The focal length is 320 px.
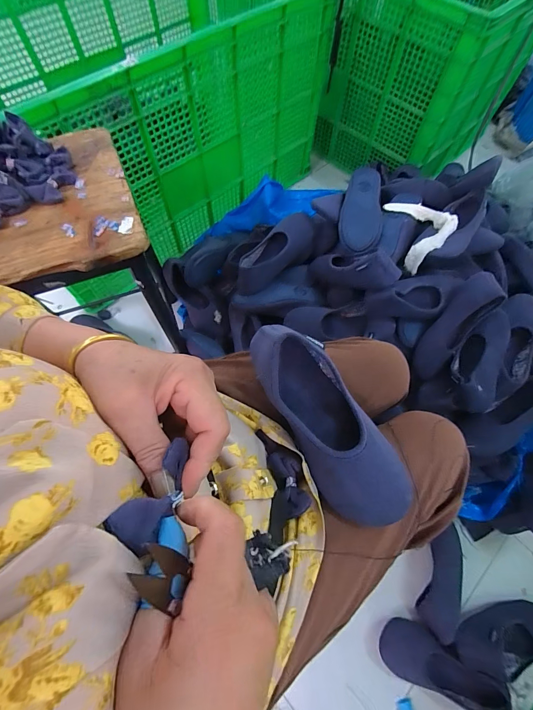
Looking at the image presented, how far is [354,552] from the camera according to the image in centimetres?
33.3

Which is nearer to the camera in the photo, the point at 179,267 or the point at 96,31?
the point at 179,267

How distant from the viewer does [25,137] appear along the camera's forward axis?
0.487m

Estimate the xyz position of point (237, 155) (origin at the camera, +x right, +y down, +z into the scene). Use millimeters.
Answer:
(-92, -633, 1007)

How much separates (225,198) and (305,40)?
47.4 centimetres

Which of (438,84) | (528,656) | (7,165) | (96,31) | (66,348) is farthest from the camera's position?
(96,31)

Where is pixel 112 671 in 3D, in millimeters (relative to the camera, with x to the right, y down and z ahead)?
(-66, 136, 136)

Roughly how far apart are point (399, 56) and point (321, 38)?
0.237 m

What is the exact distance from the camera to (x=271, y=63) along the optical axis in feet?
2.794

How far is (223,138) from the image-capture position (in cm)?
91.6

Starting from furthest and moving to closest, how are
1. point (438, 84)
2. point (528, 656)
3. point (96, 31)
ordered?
point (96, 31), point (438, 84), point (528, 656)

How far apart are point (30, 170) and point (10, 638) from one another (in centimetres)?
60.0

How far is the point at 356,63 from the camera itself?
1031mm

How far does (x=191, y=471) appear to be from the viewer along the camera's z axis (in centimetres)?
19.1

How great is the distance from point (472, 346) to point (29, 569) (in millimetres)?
829

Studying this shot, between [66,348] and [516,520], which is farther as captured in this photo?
[516,520]

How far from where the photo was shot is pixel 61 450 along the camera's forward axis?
0.507 ft

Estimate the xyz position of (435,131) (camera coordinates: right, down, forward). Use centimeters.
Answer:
(53.0, -70.0, 99.3)

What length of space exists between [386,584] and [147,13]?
6.250 feet

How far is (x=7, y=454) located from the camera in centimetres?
14.2

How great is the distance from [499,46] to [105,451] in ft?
4.547

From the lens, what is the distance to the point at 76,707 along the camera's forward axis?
0.121 m
